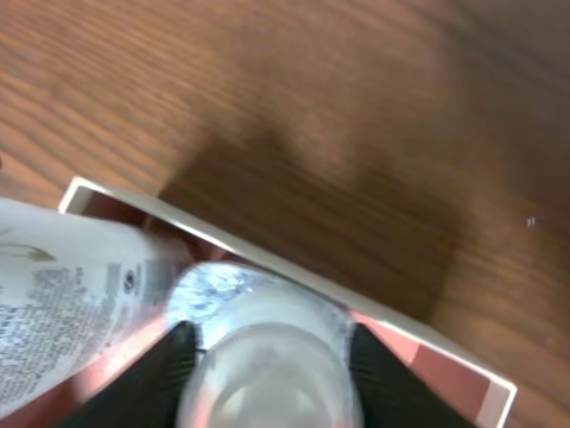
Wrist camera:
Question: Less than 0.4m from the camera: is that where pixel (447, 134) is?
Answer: Yep.

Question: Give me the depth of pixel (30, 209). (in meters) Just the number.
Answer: 0.09

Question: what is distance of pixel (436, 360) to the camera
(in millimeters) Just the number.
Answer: 212

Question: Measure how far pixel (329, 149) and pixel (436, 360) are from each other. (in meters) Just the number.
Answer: 0.14

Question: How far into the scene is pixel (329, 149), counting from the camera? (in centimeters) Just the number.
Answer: 24

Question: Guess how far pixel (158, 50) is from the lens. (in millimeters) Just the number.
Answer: 249

